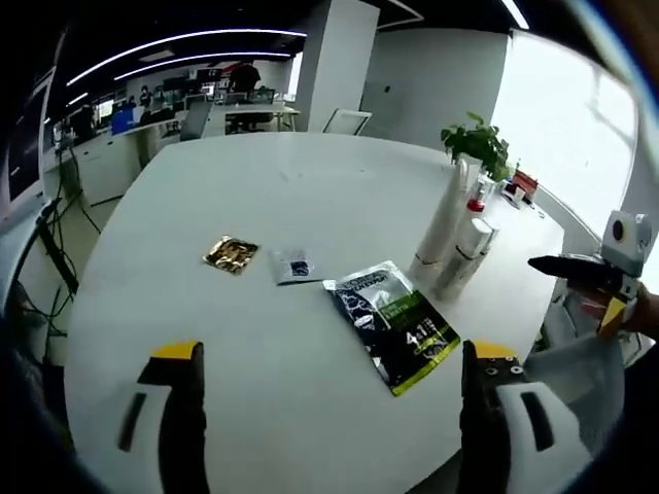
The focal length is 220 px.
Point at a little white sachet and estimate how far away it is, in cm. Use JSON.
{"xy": [293, 268], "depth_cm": 28.5}
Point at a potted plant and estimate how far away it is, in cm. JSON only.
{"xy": [479, 141], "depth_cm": 72.6}
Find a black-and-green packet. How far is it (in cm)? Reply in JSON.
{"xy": [406, 337], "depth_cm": 22.3}
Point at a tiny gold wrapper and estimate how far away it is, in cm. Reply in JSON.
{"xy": [230, 254], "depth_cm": 28.1}
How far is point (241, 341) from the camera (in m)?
0.194
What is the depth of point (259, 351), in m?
0.190
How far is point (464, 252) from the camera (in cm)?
22.9
